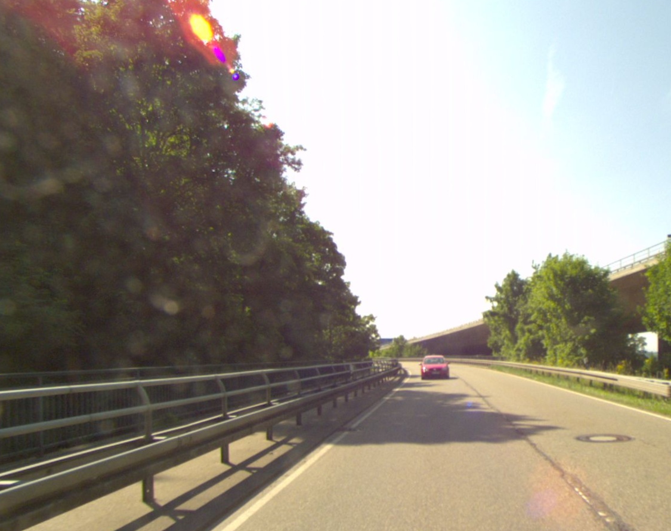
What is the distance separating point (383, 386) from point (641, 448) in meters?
18.9

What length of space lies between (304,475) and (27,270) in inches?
605

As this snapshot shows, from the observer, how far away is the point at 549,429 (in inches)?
425

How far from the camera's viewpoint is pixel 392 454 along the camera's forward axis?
28.9ft

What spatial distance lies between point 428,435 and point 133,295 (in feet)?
44.3

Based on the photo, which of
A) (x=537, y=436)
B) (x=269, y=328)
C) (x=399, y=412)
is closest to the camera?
(x=537, y=436)

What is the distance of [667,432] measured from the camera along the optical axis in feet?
31.6

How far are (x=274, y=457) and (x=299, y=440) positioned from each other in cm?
162

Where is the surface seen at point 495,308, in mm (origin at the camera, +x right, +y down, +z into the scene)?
(18894, 4828, 61005)

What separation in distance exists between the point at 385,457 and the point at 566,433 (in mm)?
4295

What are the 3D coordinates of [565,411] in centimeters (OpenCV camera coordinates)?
(644, 398, 1386)

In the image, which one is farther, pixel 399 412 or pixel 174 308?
pixel 174 308

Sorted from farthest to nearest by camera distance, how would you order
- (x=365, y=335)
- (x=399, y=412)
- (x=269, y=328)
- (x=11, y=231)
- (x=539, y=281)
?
1. (x=365, y=335)
2. (x=539, y=281)
3. (x=269, y=328)
4. (x=11, y=231)
5. (x=399, y=412)

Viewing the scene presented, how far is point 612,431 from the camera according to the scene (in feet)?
33.3

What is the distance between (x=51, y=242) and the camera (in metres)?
19.9

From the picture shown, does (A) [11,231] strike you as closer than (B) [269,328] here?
Yes

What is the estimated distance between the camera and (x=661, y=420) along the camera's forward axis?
11.2 metres

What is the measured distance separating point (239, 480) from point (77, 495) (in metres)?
3.29

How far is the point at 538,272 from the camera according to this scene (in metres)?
43.6

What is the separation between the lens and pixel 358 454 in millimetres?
8882

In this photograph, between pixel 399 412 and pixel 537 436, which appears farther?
pixel 399 412

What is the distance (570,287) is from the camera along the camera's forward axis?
33781mm

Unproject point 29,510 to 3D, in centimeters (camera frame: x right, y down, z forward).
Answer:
(-191, 158, 370)
